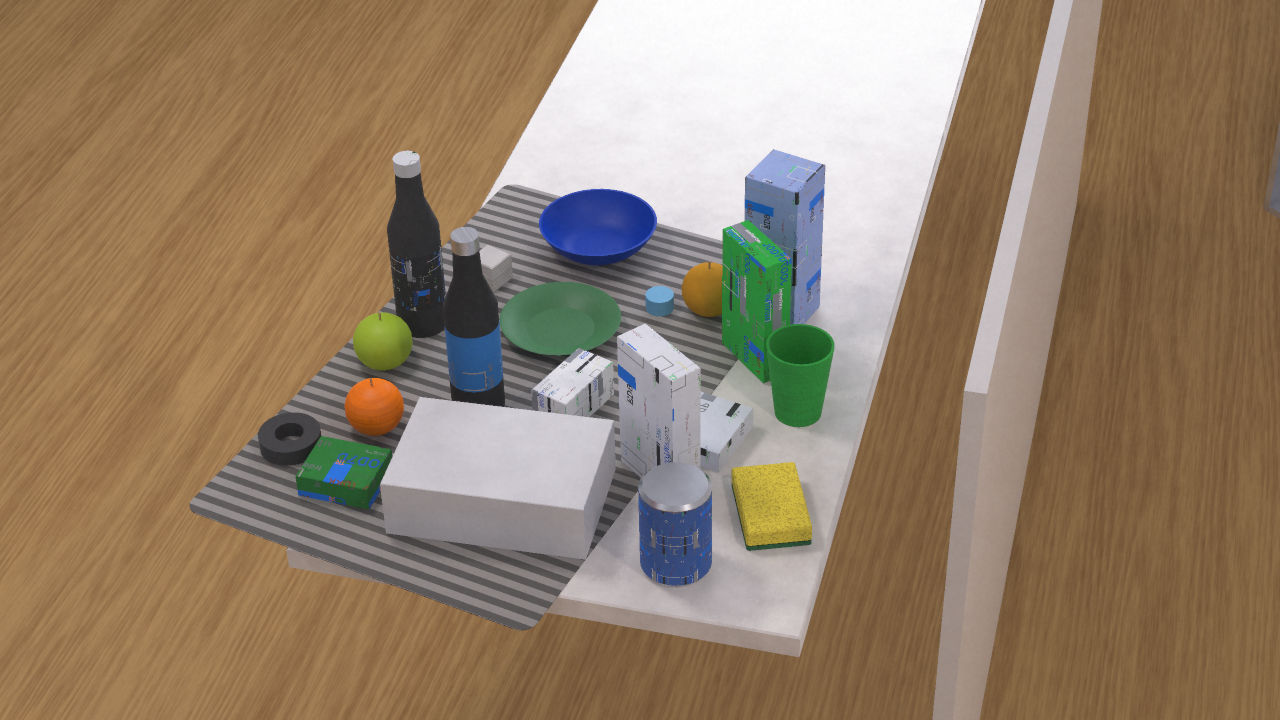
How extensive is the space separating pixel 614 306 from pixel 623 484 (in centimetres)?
29.6

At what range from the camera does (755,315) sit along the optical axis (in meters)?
2.41

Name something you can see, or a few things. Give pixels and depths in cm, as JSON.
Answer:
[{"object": "bottle", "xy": [415, 252], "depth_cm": 245.5}]

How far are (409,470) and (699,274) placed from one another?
0.47 metres

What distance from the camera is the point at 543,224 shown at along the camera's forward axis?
8.690 ft

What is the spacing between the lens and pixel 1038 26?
427.3cm

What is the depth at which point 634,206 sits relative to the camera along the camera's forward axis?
2.69 m

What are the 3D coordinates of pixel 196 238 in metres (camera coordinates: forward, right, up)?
(3.751, -0.770, 0.211)

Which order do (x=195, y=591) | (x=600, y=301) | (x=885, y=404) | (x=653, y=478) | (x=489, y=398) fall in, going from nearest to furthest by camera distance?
(x=653, y=478), (x=489, y=398), (x=600, y=301), (x=195, y=591), (x=885, y=404)

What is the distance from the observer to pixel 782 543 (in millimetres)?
2238

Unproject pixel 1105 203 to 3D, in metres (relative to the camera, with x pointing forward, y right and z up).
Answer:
(3.783, 0.816, 0.274)

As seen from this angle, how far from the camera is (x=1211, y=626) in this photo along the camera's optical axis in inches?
117.01

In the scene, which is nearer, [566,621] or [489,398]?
[489,398]

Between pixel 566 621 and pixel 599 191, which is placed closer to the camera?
pixel 599 191

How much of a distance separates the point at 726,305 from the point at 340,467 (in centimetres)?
48.2

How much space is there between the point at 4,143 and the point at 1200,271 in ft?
7.11

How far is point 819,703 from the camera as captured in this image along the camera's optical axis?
287.4cm

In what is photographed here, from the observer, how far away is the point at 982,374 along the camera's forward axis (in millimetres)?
1902
